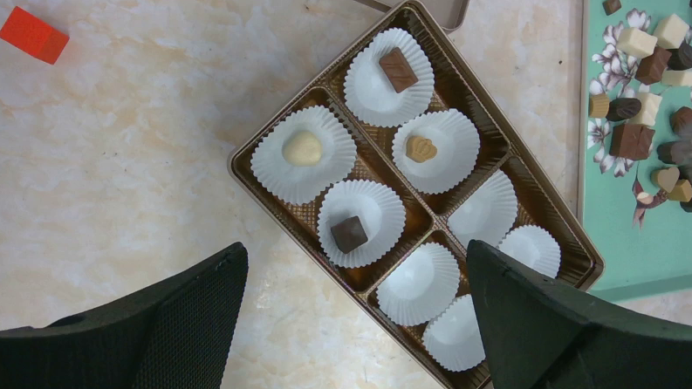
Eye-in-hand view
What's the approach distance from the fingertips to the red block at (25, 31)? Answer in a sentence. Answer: In the gripper's forward direction, the gap from the tips to the red block at (25, 31) measures 17.6 cm.
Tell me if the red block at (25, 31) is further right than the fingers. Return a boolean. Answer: false
